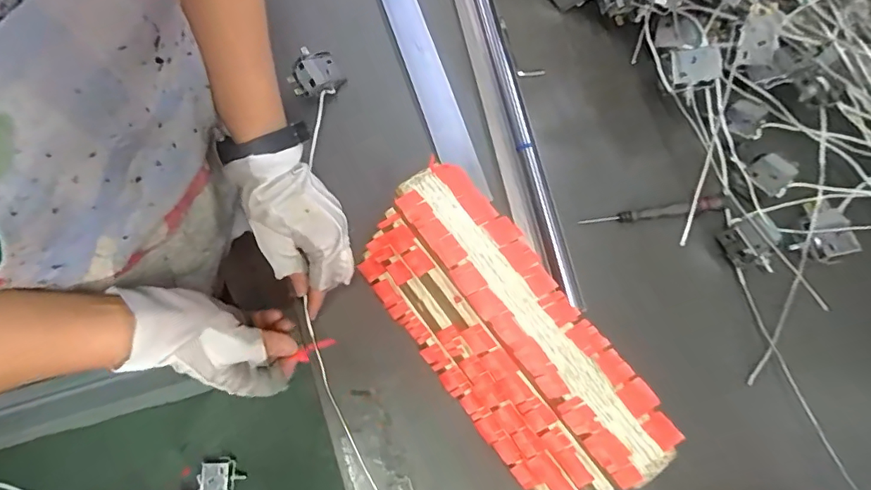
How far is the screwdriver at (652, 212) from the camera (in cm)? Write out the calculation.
Edges: (581, 225), (725, 200)
True size parallel to the image plane ≈ 14.2 cm
Apparent size = √((725 - 581)² + (225 - 200)²) = 146 px
Focal length ≈ 510 px
Distance = focal length · true size / apparent size = 510 · 14.2 / 146 = 49.6 cm
